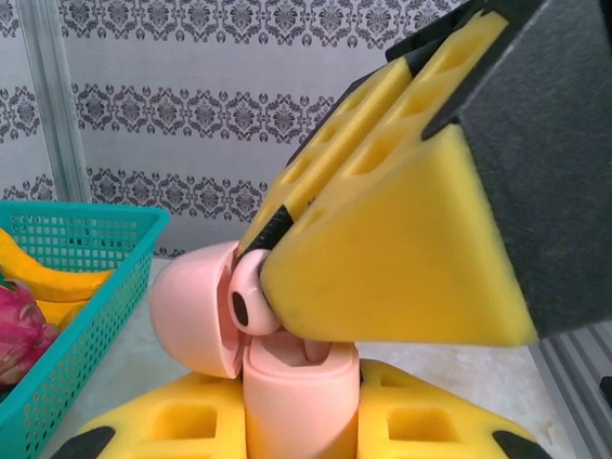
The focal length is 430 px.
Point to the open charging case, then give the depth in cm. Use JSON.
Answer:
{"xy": [298, 393], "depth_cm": 6.7}

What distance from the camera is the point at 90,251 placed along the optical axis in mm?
549

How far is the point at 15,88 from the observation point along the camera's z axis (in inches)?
23.17

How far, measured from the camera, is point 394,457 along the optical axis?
0.200 feet

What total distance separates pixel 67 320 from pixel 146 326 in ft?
0.29

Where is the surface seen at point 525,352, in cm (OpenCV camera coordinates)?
(24.8, 13.9, 48.1)

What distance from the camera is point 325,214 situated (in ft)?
0.22

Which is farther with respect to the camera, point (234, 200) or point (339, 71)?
point (234, 200)

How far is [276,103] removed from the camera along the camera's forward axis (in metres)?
0.60

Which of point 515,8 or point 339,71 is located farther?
point 339,71

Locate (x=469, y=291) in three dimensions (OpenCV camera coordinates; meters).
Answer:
(0.024, 0.009, 0.062)

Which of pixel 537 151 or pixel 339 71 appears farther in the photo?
pixel 339 71

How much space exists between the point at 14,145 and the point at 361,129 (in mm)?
669

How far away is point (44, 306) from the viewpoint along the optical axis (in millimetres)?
452

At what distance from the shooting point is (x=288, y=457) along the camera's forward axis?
0.199 feet

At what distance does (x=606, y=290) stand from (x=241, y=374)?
6.3 cm

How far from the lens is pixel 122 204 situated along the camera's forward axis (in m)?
0.71

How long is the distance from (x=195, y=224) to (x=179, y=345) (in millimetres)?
654
